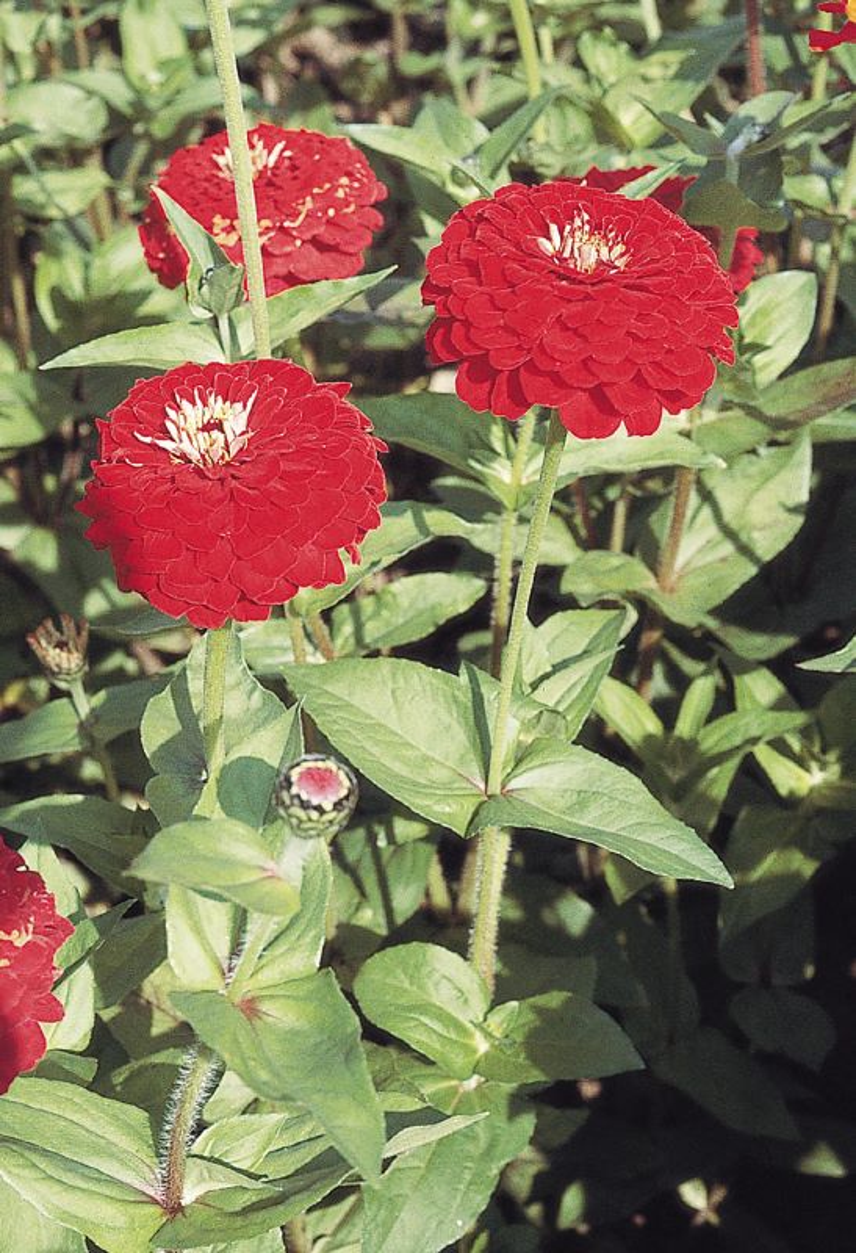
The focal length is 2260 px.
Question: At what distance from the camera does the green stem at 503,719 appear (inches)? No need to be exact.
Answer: 25

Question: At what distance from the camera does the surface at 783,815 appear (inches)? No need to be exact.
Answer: 30

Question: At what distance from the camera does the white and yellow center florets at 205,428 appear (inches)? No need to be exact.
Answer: 23

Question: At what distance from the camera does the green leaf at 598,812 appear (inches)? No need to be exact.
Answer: 24

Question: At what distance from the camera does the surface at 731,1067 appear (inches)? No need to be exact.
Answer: 31

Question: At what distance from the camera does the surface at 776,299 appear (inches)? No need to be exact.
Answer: 32

